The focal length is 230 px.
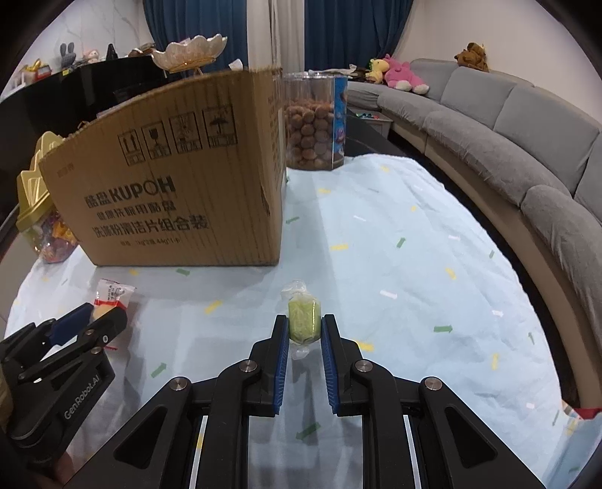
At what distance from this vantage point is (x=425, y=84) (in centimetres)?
144.0

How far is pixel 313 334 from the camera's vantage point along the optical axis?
111 millimetres

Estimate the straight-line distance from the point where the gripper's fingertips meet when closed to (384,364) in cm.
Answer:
6.1

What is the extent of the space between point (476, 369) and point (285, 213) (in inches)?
9.14

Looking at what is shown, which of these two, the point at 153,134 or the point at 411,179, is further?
the point at 411,179

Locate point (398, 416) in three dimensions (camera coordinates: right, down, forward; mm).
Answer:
(26, 44, 50)

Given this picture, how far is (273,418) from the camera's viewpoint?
0.373ft

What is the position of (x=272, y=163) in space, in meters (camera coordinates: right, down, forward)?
(-0.021, -0.063, 0.144)

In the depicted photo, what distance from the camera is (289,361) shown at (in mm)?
139

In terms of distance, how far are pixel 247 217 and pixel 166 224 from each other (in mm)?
68

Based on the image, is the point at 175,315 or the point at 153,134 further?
the point at 175,315

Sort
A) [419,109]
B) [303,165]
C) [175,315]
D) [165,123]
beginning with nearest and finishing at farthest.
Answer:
[165,123]
[175,315]
[303,165]
[419,109]

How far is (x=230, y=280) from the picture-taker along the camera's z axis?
187mm

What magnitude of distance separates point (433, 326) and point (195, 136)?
0.667 feet

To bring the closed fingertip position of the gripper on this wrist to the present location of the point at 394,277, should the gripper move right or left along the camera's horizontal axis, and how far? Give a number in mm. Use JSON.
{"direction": "right", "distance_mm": 74}

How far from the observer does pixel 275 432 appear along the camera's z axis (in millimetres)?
108

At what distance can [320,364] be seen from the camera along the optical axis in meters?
0.14

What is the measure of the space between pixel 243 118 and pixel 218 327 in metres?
0.14

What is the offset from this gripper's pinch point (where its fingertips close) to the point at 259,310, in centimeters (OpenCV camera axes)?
(-3.5, 0.1, 3.8)

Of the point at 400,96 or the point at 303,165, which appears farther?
the point at 400,96

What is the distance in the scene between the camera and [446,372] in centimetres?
12.5

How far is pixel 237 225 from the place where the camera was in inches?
6.28

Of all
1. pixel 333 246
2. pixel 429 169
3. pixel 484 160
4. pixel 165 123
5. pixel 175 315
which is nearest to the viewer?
pixel 165 123

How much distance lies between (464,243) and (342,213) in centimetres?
14.2

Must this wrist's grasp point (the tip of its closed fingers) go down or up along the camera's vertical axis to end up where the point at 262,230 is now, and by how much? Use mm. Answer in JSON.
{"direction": "up", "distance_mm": 57}

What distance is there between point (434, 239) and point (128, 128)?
0.28m

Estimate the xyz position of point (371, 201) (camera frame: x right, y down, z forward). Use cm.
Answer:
(7.9, -6.9, 26.1)
